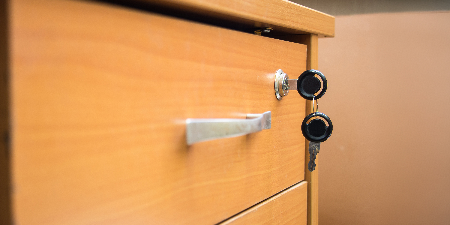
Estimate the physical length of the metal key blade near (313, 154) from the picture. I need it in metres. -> 0.026
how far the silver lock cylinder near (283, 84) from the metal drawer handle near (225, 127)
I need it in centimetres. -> 9.4
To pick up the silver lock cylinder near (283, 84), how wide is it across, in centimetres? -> 2.4
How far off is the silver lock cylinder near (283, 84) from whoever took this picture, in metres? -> 0.313
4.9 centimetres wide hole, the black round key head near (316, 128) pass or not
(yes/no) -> yes
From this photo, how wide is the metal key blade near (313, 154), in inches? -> 0.3
